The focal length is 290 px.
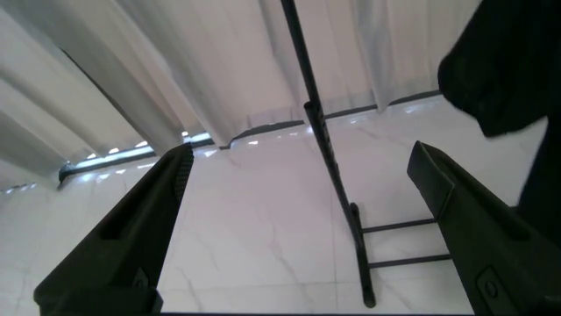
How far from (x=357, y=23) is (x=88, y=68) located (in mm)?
1290

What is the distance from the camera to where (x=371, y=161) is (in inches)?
53.43

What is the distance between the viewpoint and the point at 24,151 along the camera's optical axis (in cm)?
192.4

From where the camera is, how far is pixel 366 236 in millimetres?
1130

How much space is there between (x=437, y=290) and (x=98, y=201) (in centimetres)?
189.4

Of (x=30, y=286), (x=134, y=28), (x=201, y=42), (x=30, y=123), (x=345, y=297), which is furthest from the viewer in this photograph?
(x=30, y=123)

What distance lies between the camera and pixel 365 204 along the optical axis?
1.220m

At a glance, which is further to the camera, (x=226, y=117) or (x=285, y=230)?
(x=226, y=117)

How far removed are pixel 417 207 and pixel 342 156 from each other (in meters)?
0.428

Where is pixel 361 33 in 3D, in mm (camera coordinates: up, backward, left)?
(564, -1283, -377)

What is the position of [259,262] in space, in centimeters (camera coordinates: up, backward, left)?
(-44.0, -120.8, 8.0)

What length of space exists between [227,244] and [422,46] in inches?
51.18

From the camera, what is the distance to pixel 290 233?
124.9 centimetres

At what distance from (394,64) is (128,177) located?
5.689 feet

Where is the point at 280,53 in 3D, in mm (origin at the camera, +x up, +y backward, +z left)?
(510, -1378, -10)

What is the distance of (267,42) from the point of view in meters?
1.333

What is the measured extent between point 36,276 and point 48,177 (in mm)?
761

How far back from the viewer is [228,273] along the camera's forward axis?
1.222 m

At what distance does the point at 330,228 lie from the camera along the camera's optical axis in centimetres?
120.4

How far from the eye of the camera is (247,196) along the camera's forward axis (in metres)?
1.462

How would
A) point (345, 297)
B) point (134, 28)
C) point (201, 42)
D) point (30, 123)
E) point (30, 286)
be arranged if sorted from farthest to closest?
point (30, 123) → point (30, 286) → point (201, 42) → point (134, 28) → point (345, 297)

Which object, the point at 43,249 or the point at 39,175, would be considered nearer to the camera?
the point at 43,249

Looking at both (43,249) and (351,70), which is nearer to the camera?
(351,70)
